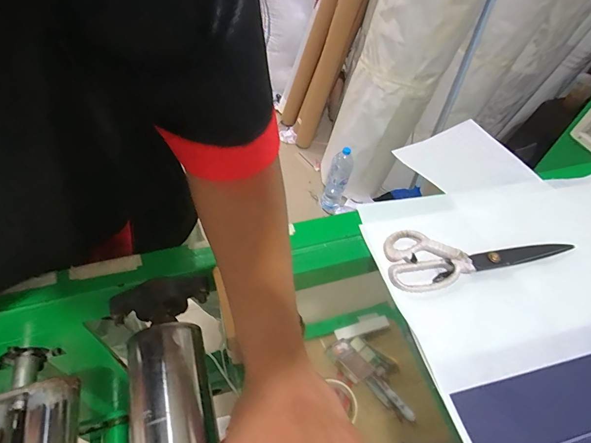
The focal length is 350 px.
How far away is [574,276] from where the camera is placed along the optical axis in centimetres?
44.8

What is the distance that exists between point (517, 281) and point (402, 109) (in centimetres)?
101.1

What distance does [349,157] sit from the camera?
1438 mm

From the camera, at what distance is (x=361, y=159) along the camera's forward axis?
4.828 feet

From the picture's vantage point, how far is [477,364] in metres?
0.363

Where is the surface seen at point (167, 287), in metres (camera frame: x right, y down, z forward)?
(-0.144, 0.074, 0.392)

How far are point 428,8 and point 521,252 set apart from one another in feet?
3.096

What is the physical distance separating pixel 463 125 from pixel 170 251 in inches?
22.17

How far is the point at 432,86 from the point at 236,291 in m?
1.248

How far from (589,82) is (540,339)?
164.6 cm

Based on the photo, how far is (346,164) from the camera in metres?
1.447

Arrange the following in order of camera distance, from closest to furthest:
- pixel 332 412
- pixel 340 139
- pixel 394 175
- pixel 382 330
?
pixel 332 412 < pixel 382 330 < pixel 394 175 < pixel 340 139

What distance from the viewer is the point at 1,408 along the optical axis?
0.380 meters

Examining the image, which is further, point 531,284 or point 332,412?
point 531,284

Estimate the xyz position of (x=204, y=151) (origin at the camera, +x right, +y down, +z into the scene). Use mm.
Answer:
(-62, -48, 238)

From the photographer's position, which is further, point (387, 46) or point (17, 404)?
point (387, 46)

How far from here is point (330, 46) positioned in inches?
69.95

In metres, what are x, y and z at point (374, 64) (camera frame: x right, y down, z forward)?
(0.287, -0.572, 1.294)

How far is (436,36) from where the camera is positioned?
1137 mm

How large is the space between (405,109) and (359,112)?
0.178 meters

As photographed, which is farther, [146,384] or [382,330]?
[382,330]

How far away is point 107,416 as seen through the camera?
26.94 inches

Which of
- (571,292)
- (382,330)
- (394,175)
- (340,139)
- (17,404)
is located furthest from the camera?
(340,139)
